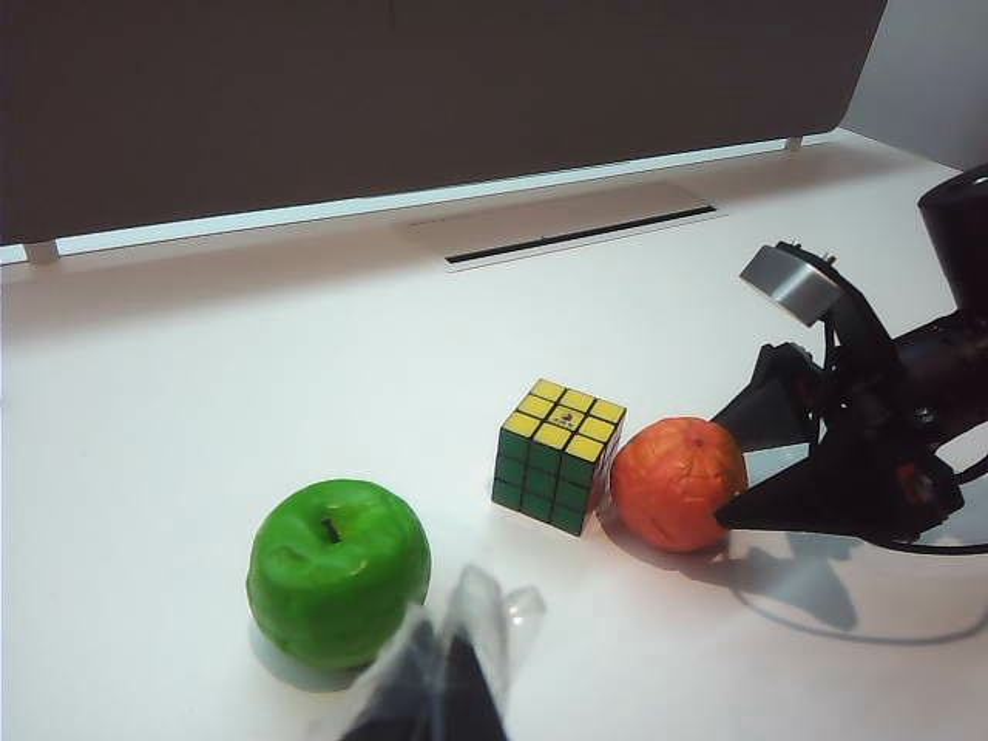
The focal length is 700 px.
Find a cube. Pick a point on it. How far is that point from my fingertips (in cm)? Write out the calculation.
Where the fingertips would meet: pixel (438, 653), depth ≈ 9.5 cm
Cube: pixel (558, 440), depth ≈ 38.0 cm
Forward = object depth - fingertip depth = 38.0 - 9.5 = 28.5 cm
Right of the fingertips ≈ 3.7 cm
Down from the fingertips ≈ -0.1 cm
Distance = √(forward² + right² + down²) = √(28.5² + 3.7² + (-0.1)²) = 28.7 cm
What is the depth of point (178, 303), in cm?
56.3
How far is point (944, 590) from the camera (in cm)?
39.6
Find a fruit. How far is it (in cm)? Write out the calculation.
Location: (341, 562)
Edges: (271, 514), (399, 623)
Size in pixels = √((399 - 271)² + (623 - 514)²) = 168 px
Real size ≈ 7.2 cm
Depth = focal length · real size / size in pixels = 700 · 7.2 / 168 = 30.0 cm
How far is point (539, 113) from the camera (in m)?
0.779
